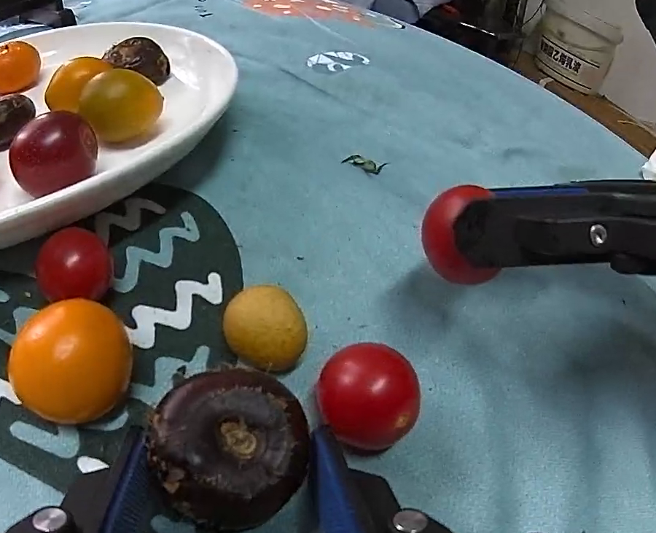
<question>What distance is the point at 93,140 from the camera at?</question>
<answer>about 167 millimetres</answer>
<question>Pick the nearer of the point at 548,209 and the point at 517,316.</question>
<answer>the point at 548,209</answer>
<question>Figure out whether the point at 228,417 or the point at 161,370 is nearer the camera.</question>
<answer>the point at 228,417</answer>
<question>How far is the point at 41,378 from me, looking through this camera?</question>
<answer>about 97 millimetres</answer>
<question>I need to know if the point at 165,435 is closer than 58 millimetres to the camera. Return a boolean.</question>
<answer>false</answer>
